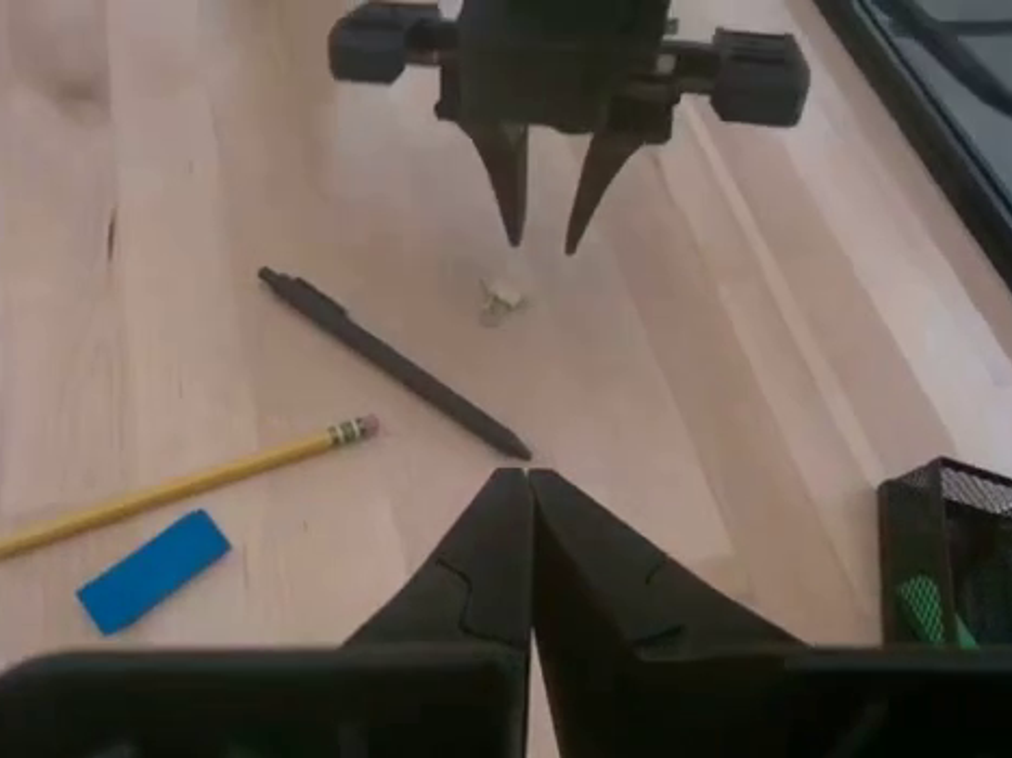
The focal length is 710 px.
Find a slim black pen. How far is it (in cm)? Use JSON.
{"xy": [306, 299], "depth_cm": 31.4}
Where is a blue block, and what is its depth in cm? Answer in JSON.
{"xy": [157, 570], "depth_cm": 25.1}
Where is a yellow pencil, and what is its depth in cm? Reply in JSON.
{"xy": [358, 429], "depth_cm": 29.1}
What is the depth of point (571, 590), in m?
0.08
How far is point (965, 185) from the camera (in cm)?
42.8
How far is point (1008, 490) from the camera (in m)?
0.30
